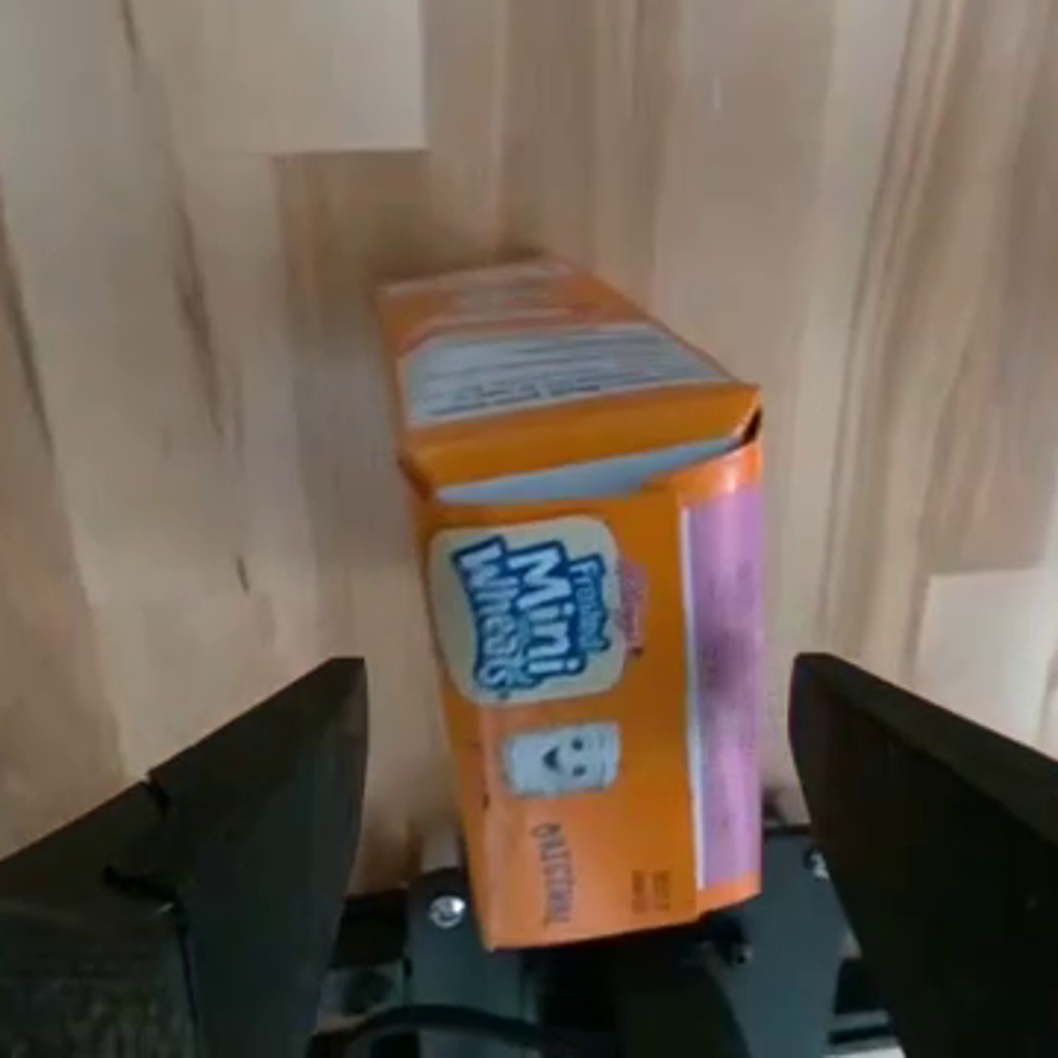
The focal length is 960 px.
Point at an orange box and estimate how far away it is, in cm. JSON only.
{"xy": [577, 424], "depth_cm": 10.2}
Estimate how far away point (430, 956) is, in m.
0.259
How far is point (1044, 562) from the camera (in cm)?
26.9
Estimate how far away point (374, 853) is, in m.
0.276
